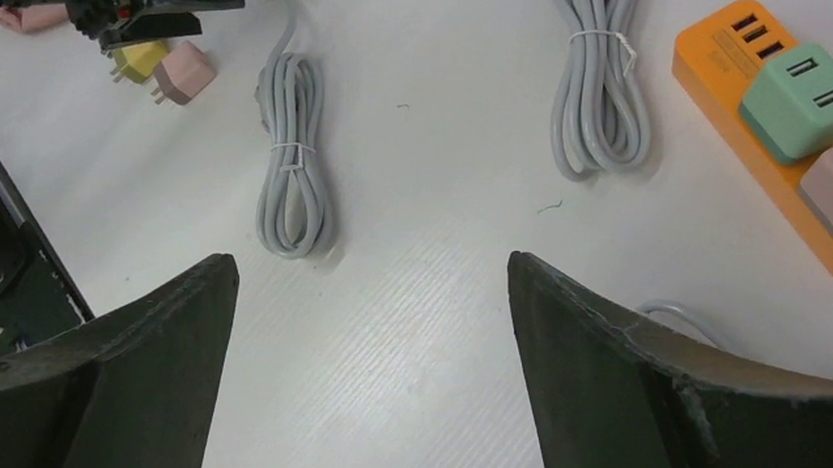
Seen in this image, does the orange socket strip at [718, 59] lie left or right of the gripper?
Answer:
right
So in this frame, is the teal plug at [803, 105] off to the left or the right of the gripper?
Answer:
right
